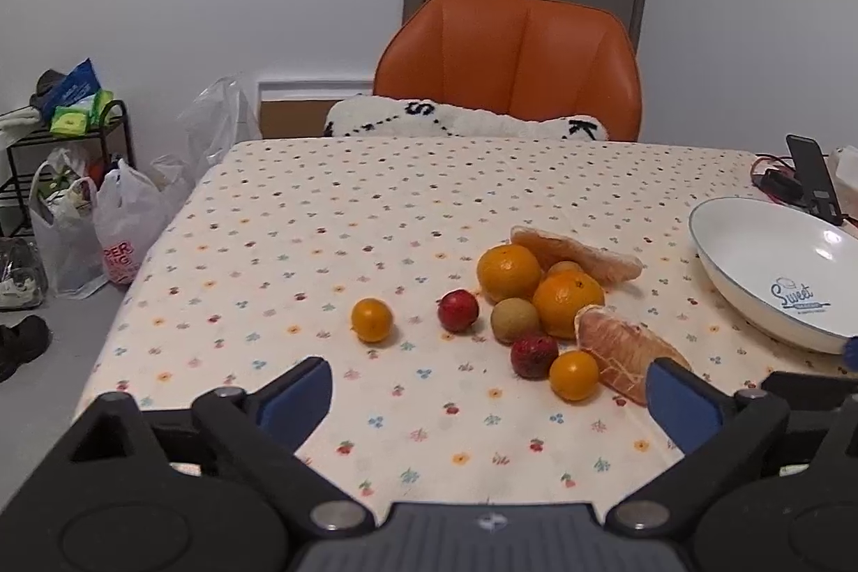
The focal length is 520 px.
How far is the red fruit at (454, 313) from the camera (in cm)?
29.0
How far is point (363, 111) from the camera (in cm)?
84.7
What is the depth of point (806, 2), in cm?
104.6
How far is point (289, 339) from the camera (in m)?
0.28
